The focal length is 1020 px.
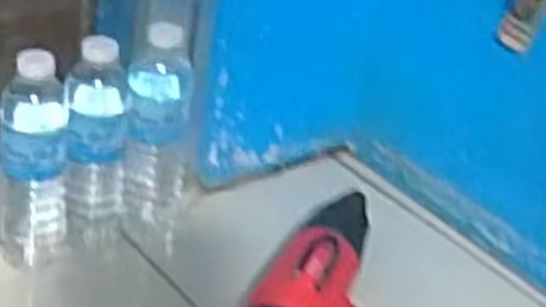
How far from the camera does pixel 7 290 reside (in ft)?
2.938

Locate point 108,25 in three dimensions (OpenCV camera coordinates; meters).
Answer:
(-0.189, -0.148, 1.153)

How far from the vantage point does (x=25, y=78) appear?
2.710 ft

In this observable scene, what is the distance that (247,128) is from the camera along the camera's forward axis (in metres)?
1.063

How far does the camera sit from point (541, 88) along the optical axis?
37.87 inches

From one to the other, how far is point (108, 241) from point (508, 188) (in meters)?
0.392

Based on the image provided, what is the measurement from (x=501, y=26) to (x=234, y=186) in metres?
0.315

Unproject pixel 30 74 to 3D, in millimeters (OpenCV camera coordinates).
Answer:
(-201, -66, 828)

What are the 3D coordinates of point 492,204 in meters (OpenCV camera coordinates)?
(0.215, 0.050, 1.044)

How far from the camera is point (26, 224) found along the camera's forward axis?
905mm

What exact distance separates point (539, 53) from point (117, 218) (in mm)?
413

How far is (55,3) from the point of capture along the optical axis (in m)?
1.173

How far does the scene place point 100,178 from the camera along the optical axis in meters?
0.940

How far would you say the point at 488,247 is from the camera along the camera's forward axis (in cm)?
105.3

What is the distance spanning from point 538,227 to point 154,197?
36.5 centimetres

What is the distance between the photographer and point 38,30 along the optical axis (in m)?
1.168

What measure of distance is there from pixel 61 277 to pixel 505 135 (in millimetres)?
445

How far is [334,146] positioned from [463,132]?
0.539 ft
